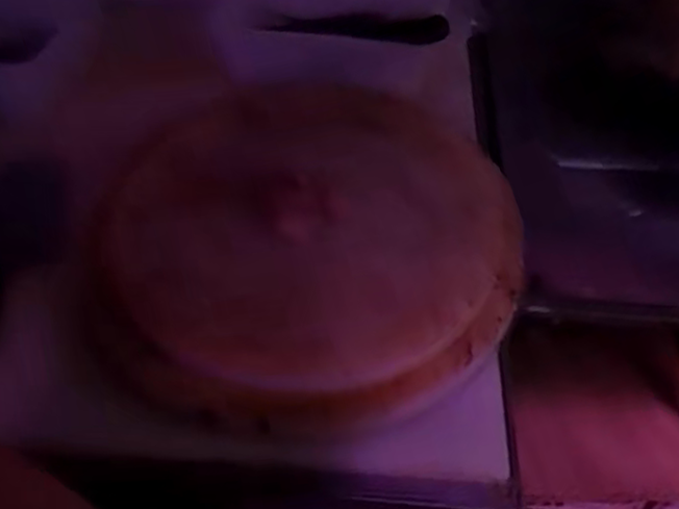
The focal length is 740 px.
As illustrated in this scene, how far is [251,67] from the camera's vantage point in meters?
1.025

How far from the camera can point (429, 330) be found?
71.5 cm

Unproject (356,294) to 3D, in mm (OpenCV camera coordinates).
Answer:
(17, 39, 740)

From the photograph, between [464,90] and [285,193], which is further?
[464,90]

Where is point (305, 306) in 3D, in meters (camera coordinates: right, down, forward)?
(-0.033, 0.051, 0.730)

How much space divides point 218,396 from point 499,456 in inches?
10.69

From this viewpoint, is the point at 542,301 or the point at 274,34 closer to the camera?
the point at 274,34

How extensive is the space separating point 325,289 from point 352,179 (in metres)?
0.150

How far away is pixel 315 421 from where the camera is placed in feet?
2.268

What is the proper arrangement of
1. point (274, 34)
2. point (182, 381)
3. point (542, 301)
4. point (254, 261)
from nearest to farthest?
point (182, 381) < point (254, 261) < point (274, 34) < point (542, 301)

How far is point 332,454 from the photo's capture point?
0.696 m

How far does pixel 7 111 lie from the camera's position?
90.3 centimetres

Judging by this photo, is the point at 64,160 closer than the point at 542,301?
Yes

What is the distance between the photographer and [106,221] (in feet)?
2.755

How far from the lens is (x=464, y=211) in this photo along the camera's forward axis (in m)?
0.783

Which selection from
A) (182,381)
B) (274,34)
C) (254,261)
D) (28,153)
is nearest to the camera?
(182,381)

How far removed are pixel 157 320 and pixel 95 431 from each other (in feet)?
0.376

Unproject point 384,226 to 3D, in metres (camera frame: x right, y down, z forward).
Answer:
(0.048, -0.030, 0.785)

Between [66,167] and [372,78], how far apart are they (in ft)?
1.314

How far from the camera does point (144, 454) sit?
2.276 feet

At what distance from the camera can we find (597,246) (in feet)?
3.147

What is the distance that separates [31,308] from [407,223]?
40.0cm

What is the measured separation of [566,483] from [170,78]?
2.882ft
